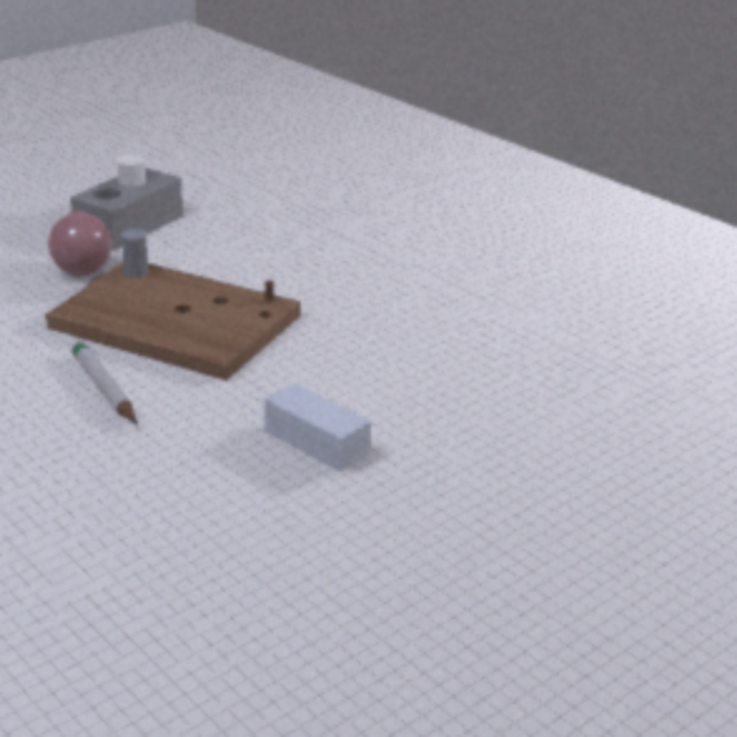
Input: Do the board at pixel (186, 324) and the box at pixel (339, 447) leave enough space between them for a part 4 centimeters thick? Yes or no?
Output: yes
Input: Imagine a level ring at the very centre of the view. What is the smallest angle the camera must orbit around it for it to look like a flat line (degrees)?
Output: 30
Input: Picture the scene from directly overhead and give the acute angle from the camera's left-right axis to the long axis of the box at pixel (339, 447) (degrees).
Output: 41
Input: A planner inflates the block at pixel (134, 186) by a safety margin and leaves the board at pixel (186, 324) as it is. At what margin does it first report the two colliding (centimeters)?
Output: 4
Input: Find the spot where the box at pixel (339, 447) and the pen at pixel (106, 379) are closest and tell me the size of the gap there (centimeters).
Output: 7
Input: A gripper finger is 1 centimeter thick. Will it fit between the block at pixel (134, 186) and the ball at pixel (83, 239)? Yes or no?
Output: yes
